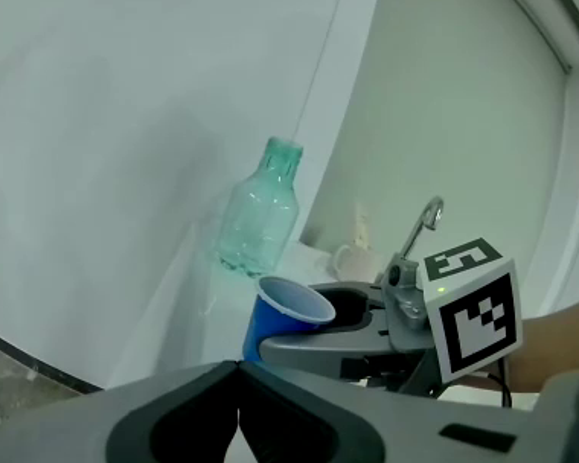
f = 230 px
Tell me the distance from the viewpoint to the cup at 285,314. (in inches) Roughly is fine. 6 in
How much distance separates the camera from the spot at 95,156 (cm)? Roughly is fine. 41 cm
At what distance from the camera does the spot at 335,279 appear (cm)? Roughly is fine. 53 cm
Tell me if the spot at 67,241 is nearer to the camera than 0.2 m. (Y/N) N
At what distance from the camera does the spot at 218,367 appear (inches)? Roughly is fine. 3 in
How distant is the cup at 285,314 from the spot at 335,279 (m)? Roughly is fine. 0.39 m
